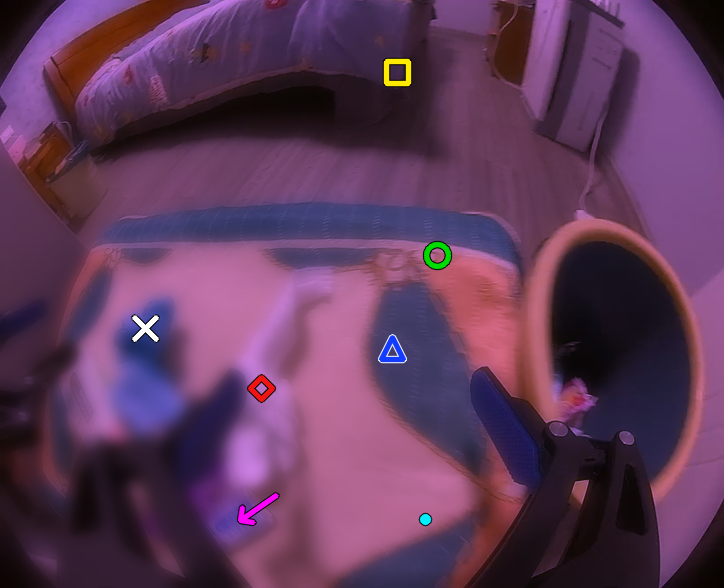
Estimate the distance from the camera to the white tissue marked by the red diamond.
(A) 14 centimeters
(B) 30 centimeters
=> A
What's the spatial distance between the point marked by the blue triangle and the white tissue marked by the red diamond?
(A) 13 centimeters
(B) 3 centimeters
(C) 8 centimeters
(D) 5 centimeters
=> C
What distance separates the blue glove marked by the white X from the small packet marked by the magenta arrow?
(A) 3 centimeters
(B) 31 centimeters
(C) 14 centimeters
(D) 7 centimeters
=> C
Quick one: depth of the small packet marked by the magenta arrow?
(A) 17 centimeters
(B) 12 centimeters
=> B
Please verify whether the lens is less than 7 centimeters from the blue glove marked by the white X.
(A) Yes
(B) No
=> B
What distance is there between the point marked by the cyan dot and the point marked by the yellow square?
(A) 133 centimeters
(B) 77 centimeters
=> B
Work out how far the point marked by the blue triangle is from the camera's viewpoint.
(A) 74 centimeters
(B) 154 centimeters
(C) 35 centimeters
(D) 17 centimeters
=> D
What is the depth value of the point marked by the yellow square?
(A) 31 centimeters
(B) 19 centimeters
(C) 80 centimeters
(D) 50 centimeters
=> D
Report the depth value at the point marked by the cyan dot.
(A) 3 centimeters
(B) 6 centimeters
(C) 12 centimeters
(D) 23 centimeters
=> C
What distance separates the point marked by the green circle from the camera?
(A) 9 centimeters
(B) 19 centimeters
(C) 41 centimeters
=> B
